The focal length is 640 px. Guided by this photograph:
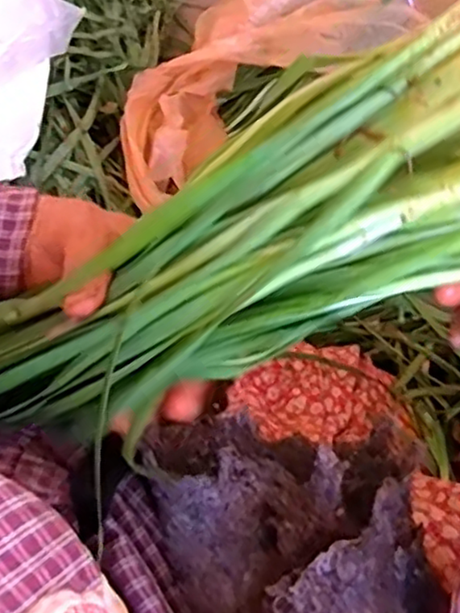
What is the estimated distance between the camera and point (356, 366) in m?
0.605

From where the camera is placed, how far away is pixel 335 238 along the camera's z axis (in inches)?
8.86

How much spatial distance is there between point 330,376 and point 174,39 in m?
0.571

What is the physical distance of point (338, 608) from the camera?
1.009 ft

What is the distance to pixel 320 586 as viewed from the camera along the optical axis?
312 mm

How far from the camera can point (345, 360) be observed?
0.607 m

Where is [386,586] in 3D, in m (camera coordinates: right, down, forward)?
(0.077, 0.132, 0.310)

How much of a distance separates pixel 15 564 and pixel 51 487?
109mm

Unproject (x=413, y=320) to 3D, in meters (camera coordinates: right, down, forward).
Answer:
(0.195, 0.014, 0.650)

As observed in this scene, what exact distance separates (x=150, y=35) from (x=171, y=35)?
0.037 m

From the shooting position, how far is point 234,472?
14.38 inches

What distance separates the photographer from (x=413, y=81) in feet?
0.676

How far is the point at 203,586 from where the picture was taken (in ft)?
1.132

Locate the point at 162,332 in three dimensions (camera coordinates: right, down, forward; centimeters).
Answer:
(-2.6, 0.9, 28.3)

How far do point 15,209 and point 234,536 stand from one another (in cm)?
21.2

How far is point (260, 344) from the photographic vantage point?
0.291 m
